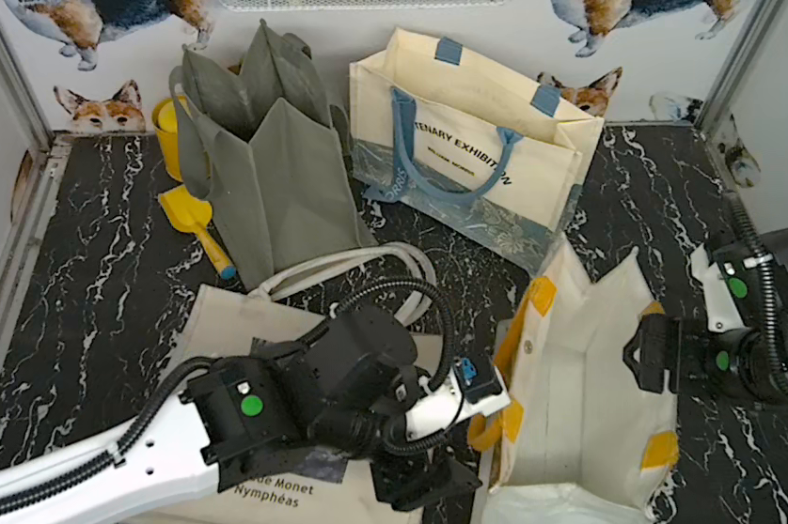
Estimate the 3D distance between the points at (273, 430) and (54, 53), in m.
0.87
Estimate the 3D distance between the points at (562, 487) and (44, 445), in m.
0.64
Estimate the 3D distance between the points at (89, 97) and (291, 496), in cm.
75.9
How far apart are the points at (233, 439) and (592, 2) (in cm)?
90.4
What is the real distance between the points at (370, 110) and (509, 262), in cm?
31.1
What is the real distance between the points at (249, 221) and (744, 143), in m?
0.86
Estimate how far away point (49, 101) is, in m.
1.21
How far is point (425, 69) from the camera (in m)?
1.05
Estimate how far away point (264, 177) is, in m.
0.86
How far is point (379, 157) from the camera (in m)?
1.11
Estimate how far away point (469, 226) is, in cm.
108.8
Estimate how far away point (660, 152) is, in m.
1.22
